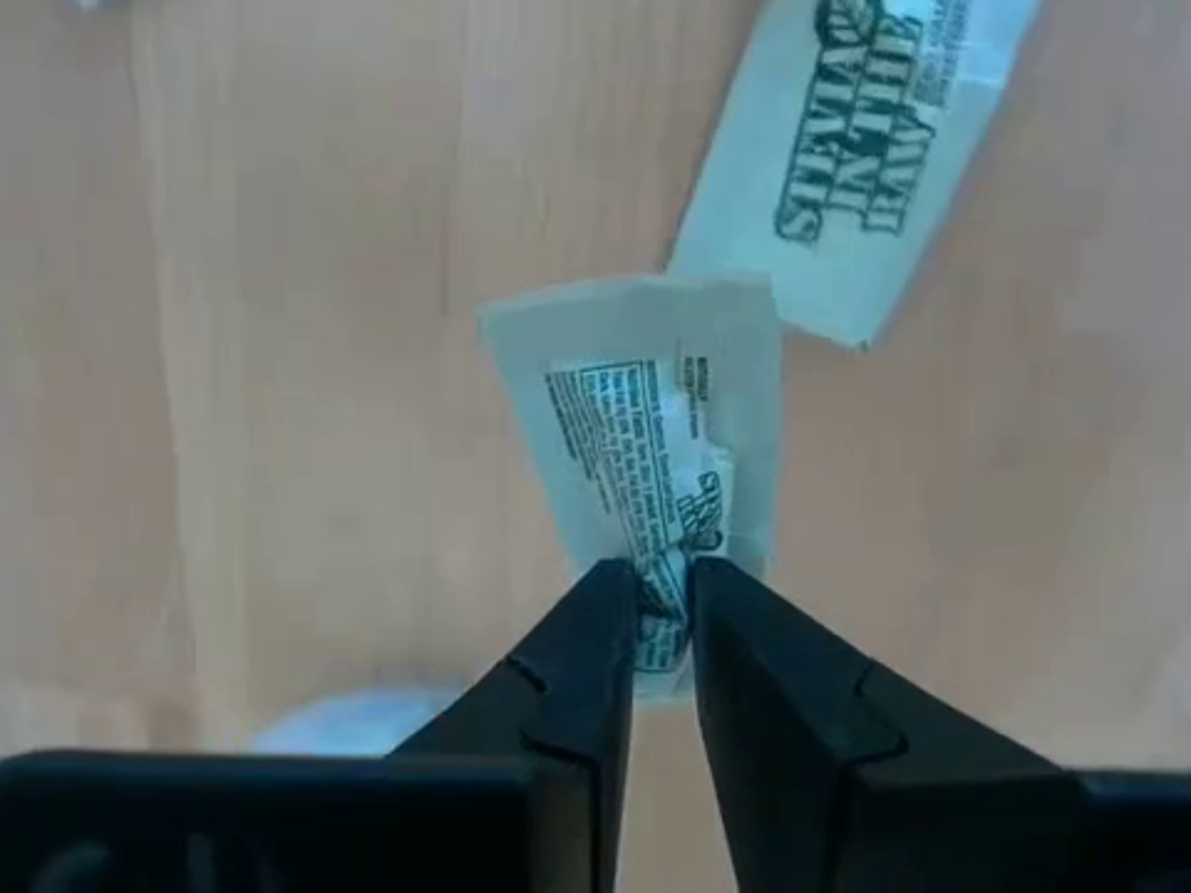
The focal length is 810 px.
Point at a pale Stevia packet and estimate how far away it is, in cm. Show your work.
Pixel: (643, 435)
Edge pixels: (554, 510), (780, 426)
Size in the image = sqrt((780 - 554)**2 + (510 - 426)**2) = 241 px
Physical size ~ 2.9 cm
Depth = focal length * physical size / size in the image = 810 * 2.9 / 241 = 9.7 cm
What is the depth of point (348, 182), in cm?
12.0
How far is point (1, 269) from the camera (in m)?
0.129
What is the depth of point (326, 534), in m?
0.149
